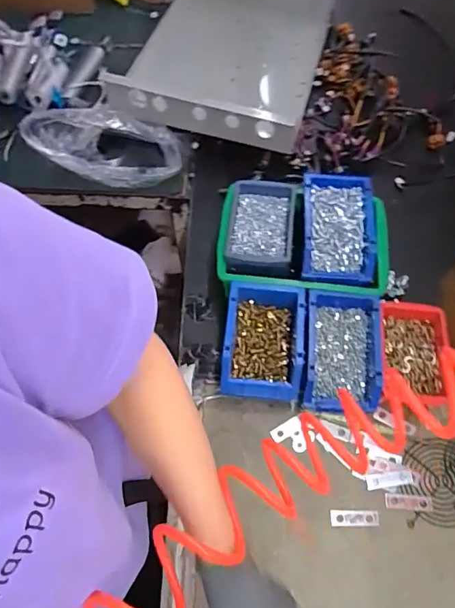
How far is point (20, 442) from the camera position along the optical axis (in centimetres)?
21.7

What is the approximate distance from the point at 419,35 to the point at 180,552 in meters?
1.106

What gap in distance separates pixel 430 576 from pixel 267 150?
68.7cm

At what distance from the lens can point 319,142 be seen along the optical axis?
82.9 cm

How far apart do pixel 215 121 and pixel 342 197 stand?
0.841ft

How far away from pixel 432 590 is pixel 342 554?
0.116m

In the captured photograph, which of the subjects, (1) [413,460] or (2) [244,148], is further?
(2) [244,148]

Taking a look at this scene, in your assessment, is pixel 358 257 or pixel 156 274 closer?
pixel 358 257

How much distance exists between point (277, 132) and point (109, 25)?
479 millimetres

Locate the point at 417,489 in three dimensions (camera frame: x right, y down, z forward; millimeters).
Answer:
(254, 247, 551)

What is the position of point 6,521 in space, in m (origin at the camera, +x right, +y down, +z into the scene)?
(-0.106, 0.106, 0.218)

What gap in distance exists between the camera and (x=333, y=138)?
80.9cm

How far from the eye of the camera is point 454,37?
3.300ft

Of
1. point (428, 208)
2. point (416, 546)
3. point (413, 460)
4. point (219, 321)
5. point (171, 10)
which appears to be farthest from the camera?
point (171, 10)

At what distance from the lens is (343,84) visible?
87.8 cm

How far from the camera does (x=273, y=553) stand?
52.5cm

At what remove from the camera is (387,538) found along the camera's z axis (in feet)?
1.724

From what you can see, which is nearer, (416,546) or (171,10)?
(416,546)

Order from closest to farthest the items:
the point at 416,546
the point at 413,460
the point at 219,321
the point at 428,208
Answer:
1. the point at 416,546
2. the point at 413,460
3. the point at 219,321
4. the point at 428,208

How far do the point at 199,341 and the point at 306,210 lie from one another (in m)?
0.247

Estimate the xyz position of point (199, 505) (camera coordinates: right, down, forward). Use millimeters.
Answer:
(-24, 187, 400)

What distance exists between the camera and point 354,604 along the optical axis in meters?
0.496

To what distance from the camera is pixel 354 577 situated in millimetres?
510
